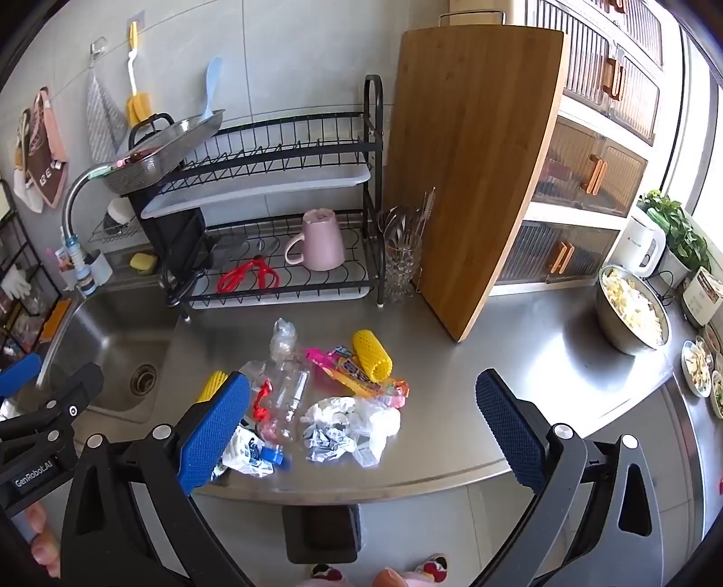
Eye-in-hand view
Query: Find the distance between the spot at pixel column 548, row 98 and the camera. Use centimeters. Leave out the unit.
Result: 18.4
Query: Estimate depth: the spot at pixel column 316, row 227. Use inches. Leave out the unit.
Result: 19.1
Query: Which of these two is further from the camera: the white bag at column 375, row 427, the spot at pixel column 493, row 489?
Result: spot at pixel column 493, row 489
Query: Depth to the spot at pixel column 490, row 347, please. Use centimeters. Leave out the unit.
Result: 45.9
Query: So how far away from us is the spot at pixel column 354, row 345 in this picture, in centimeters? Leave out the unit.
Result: 44.8
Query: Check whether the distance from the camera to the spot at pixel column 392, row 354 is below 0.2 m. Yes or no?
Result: No
